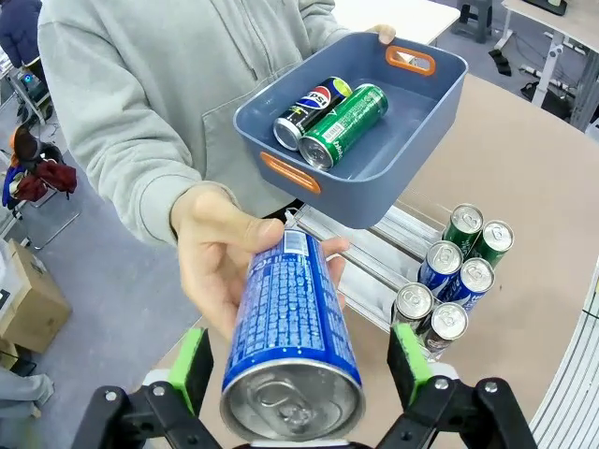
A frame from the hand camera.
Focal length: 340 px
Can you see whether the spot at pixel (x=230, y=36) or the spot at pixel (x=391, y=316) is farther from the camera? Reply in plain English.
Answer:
The spot at pixel (x=391, y=316) is more distant.
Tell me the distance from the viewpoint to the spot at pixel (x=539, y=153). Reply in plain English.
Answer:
It's about 0.660 m away.
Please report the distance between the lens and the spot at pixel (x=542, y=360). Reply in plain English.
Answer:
I'd say 0.452 m.
